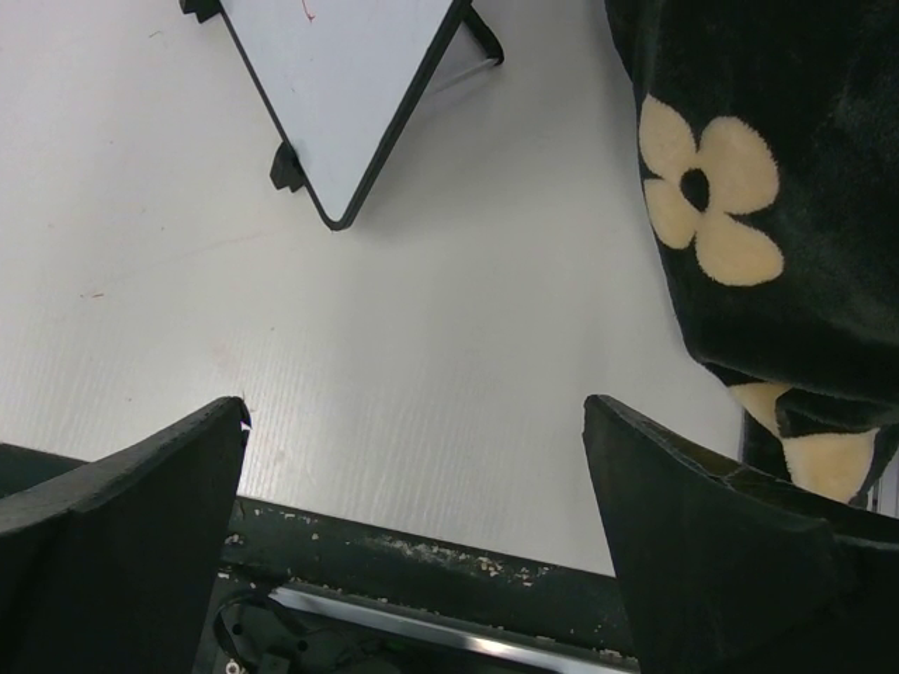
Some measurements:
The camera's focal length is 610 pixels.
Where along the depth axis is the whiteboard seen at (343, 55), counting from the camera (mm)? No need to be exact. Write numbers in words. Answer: three hundred five millimetres
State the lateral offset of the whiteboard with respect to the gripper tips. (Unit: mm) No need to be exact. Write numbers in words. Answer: left by thirty-six millimetres
